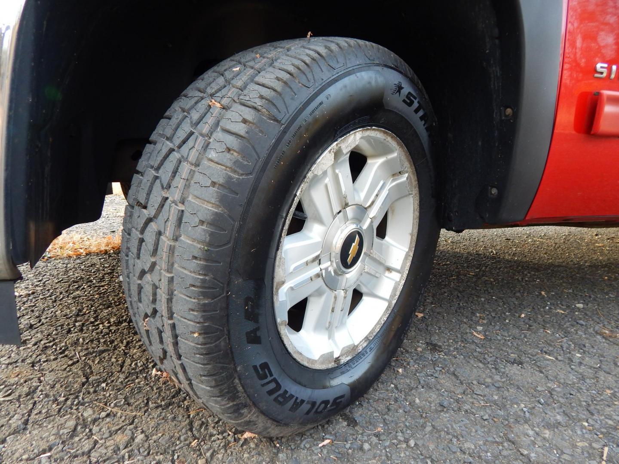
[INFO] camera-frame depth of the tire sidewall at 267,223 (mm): 1034
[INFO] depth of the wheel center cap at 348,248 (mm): 1260
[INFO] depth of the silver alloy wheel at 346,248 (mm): 1253
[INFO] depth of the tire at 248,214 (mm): 1003
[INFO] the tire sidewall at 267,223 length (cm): 68
